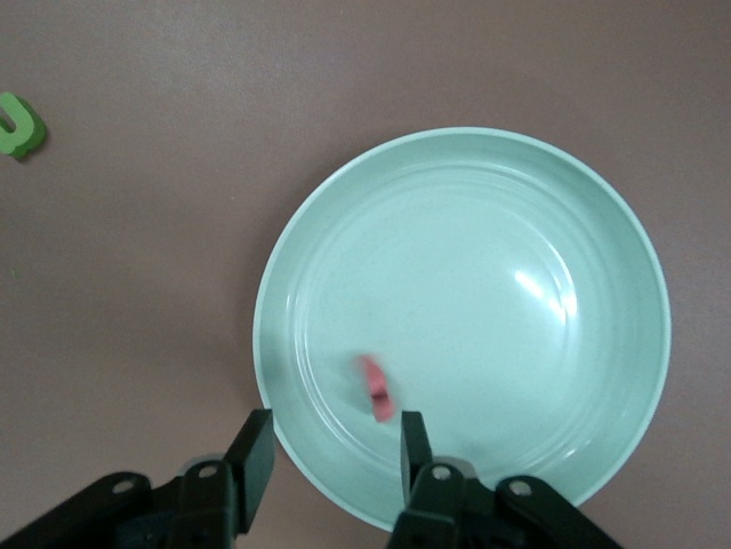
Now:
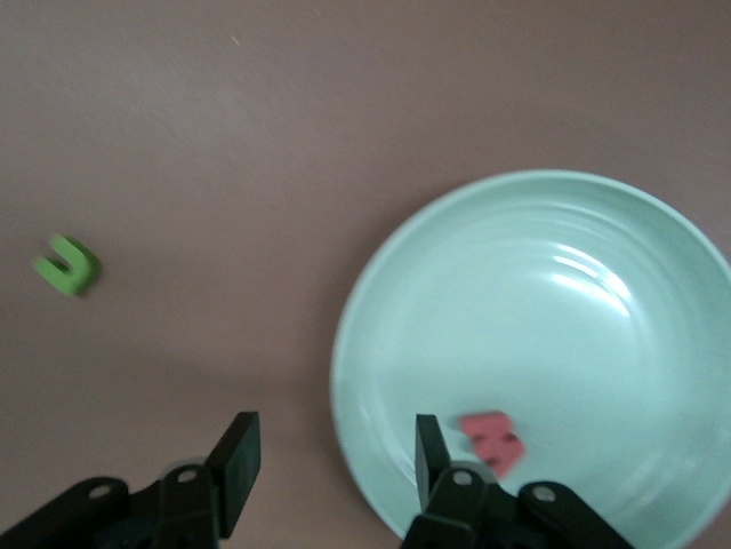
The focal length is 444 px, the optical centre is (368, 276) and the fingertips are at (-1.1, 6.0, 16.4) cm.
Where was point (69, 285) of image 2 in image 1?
[11, 146]
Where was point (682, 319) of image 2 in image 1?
[608, 309]
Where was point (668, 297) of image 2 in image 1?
[600, 286]
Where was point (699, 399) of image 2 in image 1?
[607, 388]
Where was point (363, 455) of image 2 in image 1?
[281, 406]
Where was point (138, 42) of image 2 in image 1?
out of view
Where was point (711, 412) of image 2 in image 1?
[614, 401]
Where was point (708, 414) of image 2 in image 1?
[612, 403]
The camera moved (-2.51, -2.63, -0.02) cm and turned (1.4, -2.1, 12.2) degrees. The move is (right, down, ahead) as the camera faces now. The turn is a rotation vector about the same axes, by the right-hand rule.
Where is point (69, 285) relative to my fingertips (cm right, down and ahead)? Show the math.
In image 1: (11, 146)
Lens distortion: small
Without the rotation = (11, 146) rotated by (-1.4, 2.1, -12.2) degrees = (21, 235)
Shift in y = 235 - 285 = -50 px
Pixels from centre = 235 - 276 = -41 px
Depth = (focal length · move down - pixels from centre · move ahead) / shift = (444 · (-2.63) - (-41) · (-0.02)) / (-50) = (-1167.72 - 0.82) / (-50) = -1168.54 / (-50) = 23.4 cm
Right of the camera ≈ -16.0 cm
Down from the camera ≈ 0.5 cm
Offset = (right, down, depth) - fingertips = (-16.0, 0.5, 23.4) - (-1.1, 6.0, 16.4) = (-14.9, -5.5, 7.0) cm
Between the fingers? no
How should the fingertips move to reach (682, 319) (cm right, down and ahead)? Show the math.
In image 1: (608, 309)
Lens distortion: small
Without the rotation = (608, 309) rotated by (-1.4, 2.1, -12.2) degrees = (632, 266)
Shift in y = 266 - 319 = -53 px
Pixels from centre = 266 - 276 = -10 px
Depth = (focal length · move down - pixels from centre · move ahead) / shift = (444 · (-2.63) - (-10) · (-0.02)) / (-53) = (-1167.72 - 0.2) / (-53) = -1167.92 / (-53) = 22.0 cm
Right of the camera ≈ 15.8 cm
Down from the camera ≈ 2.2 cm
Offset = (right, down, depth) - fingertips = (15.8, 2.2, 22.0) - (-1.1, 6.0, 16.4) = (16.9, -3.8, 5.6) cm
Between the fingers? no
